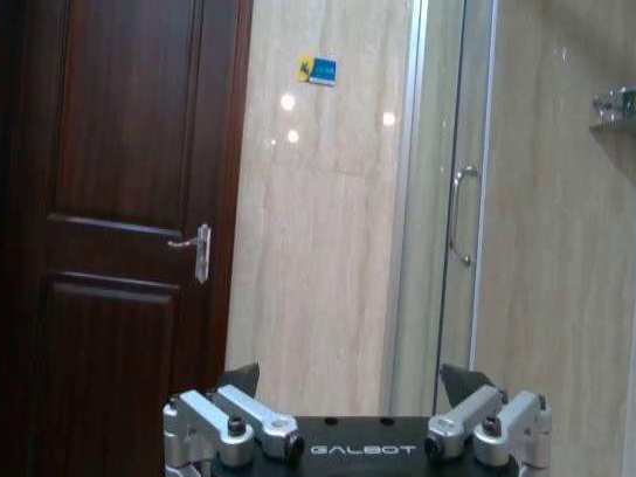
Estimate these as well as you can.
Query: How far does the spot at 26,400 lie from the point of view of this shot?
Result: Looking through the camera, the spot at 26,400 is about 126.2 cm away.
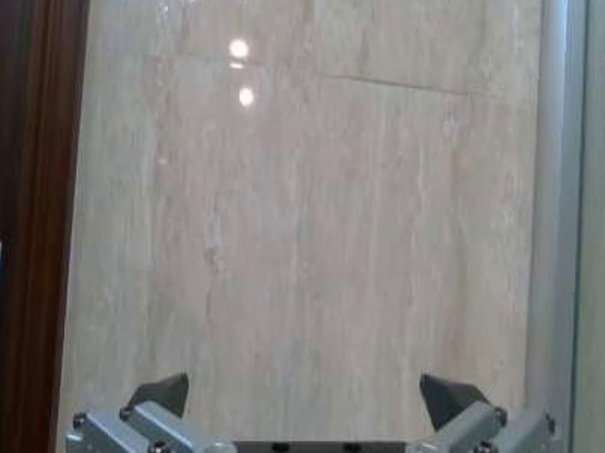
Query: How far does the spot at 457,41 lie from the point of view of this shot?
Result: Looking through the camera, the spot at 457,41 is about 55.7 cm away.
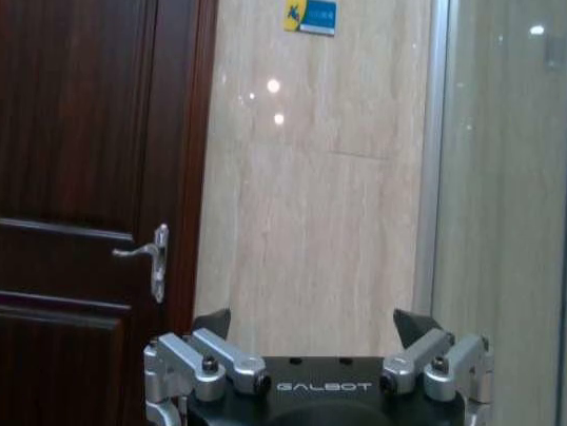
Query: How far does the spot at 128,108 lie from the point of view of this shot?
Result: Looking through the camera, the spot at 128,108 is about 90.4 cm away.
